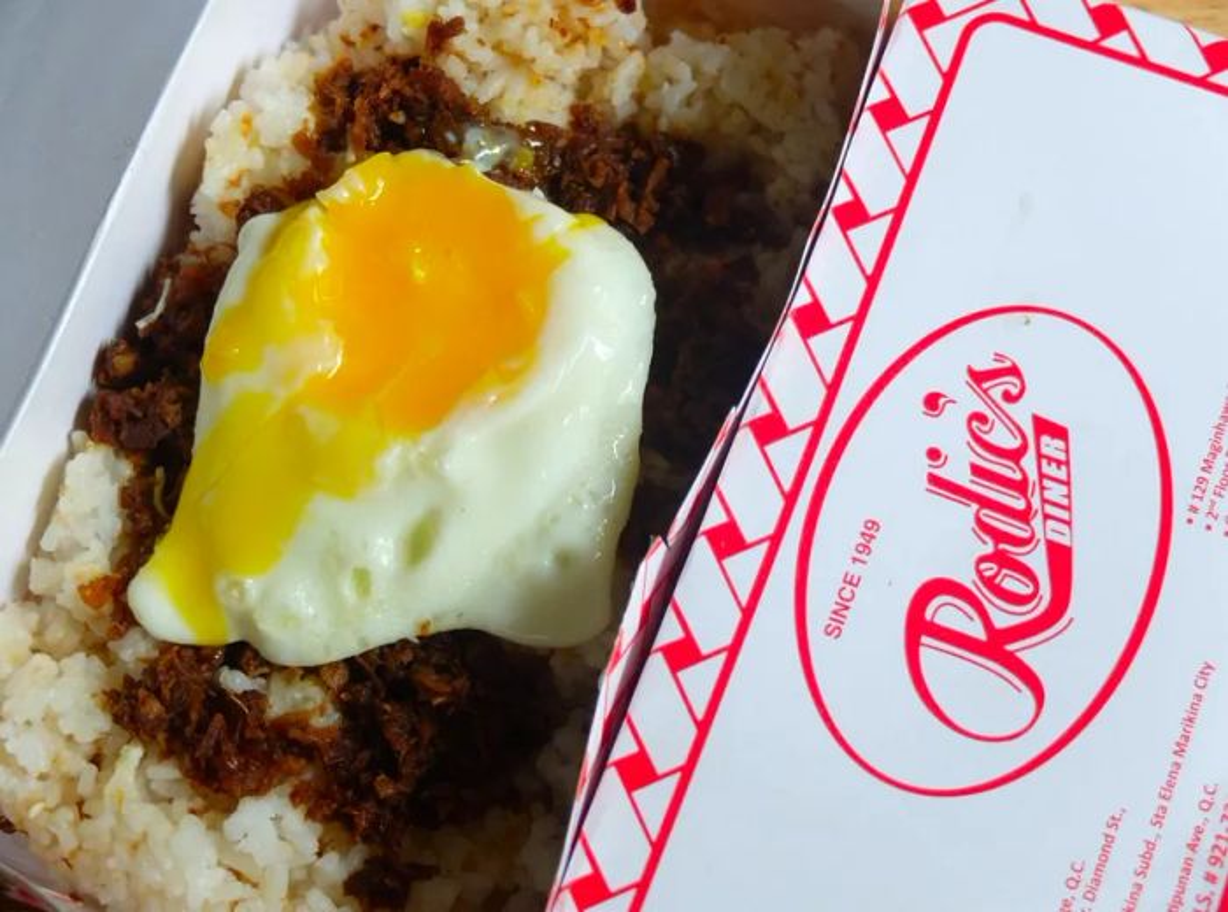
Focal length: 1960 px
direct distance the surface at (241, 42)–the fried egg at pixel (407, 425) (inches): 3
dist the yellow egg yolk at pixel (351, 356) to the surface at (351, 99) (inches): 2
the surface at (1104, 442) → the surface at (376, 260) length (inches): 5
lens-to-surface at (1104, 442) distance (inches): 12
range to the surface at (351, 99) (inches): 13
distance from camera to the fried egg (inches): 12
